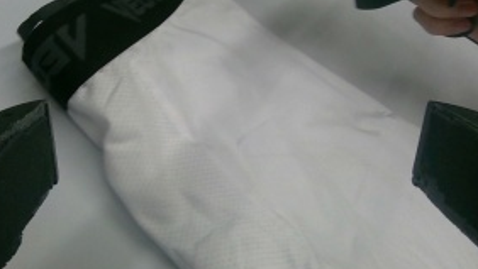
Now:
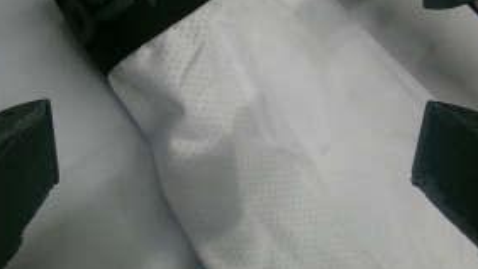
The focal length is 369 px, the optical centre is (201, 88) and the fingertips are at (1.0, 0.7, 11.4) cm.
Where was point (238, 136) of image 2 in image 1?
[160, 137]
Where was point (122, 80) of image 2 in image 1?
[74, 111]
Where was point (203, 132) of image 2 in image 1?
[126, 136]
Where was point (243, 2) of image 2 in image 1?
[164, 42]
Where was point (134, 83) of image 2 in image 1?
[81, 112]
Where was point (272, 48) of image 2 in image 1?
[193, 71]
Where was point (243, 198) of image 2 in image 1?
[166, 179]
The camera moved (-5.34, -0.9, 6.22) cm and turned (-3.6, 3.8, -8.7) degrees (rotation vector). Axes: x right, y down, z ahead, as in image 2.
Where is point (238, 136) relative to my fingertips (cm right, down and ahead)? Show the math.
Match in image 1: (160, 137)
Lens distortion: small
With the camera's turn undone = (160, 137) rotated by (3.6, -3.8, 8.7) degrees = (130, 105)
Disparity in x = 130 − 238 = -108 px
Pixels from centre = 130 − 201 = -71 px
Depth = (focal length × move right − pixels from centre × move ahead) ÷ disparity = (369 × (-5.34) − (-71) × 6.22) ÷ (-108) = (-1970.46 − (-441.62)) ÷ (-108) = -1528.84 ÷ (-108) = 14.2 cm
Right of the camera = (x − centre x) × depth ÷ focal length = (238 − 201) × 14.2 ÷ 369 = 1.4 cm
Down from the camera = (y − centre y) × depth ÷ focal length = (136 − 88) × 14.2 ÷ 369 = 1.8 cm
From the fingertips = (right, down, depth) − fingertips = (1.4, 1.8, 14.2) − (1.0, 0.7, 11.4) = (0.4, 1.1, 2.8) cm
Between the fingers? no
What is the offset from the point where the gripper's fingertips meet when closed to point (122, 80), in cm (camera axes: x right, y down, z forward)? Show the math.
Match in image 1: (74, 111)
Lens distortion: small
With the camera's turn undone = (74, 111) rotated by (3.6, -3.8, 8.7) degrees = (46, 66)
Disparity in x = 46 − 122 = -76 px
Pixels from centre = 46 − 201 = -155 px
Depth = (focal length × move right − pixels from centre × move ahead) ÷ disparity = (369 × (-5.34) − (-155) × 6.22) ÷ (-76) = (-1970.46 − (-964.1)) ÷ (-76) = -1006.36 ÷ (-76) = 13.2 cm
Right of the camera = (x − centre x) × depth ÷ focal length = (122 − 201) × 13.2 ÷ 369 = -2.8 cm
Down from the camera = (y − centre y) × depth ÷ focal length = (80 − 88) × 13.2 ÷ 369 = -0.3 cm
From the fingertips = (right, down, depth) − fingertips = (-2.8, -0.3, 13.2) − (1.0, 0.7, 11.4) = (-3.8, -1.0, 1.8) cm
Between the fingers? no
